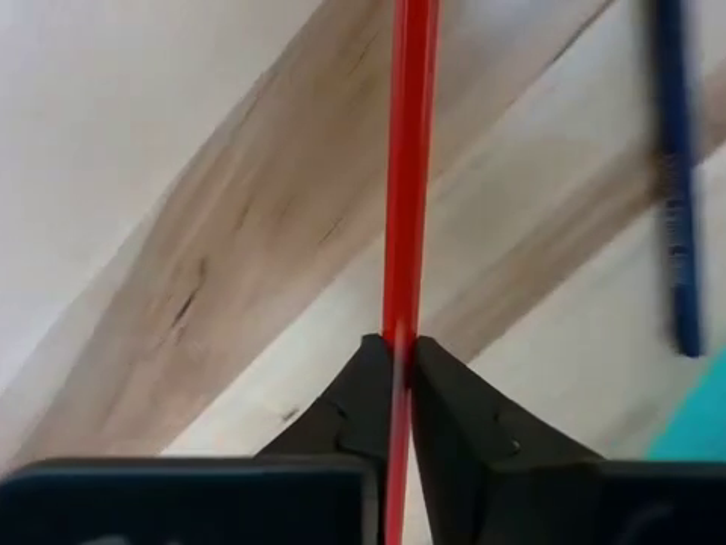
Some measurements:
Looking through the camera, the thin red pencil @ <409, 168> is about 0.106 m away.
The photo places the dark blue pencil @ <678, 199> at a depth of 0.117 m.
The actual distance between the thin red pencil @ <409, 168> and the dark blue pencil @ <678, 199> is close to 0.067 m.
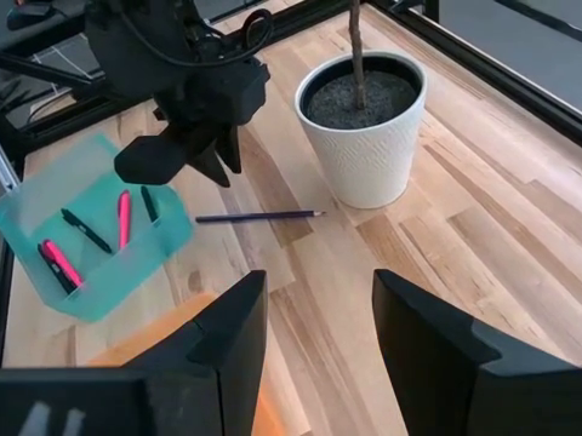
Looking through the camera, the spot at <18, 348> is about 0.472 m away.
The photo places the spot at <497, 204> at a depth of 0.438 m.
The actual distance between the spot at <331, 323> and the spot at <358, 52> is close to 0.263 m.
